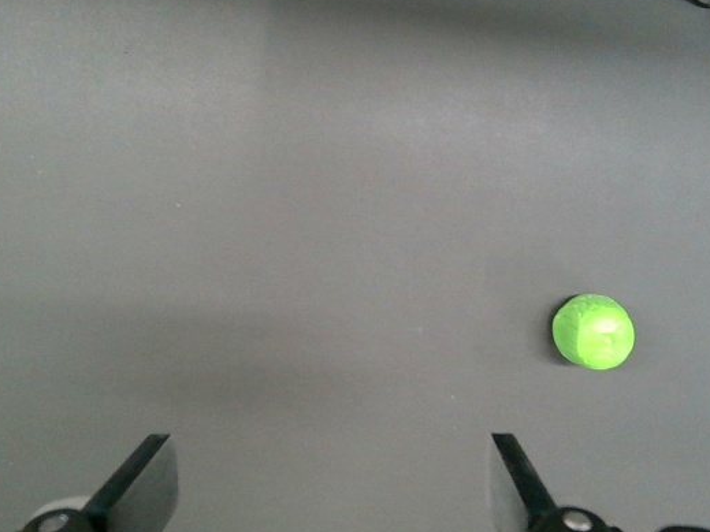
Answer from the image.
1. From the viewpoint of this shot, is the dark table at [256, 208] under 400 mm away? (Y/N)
N.
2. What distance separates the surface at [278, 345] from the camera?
Roughly 584 mm.
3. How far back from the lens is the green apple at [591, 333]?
Roughly 505 mm.
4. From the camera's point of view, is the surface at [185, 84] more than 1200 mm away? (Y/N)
N.
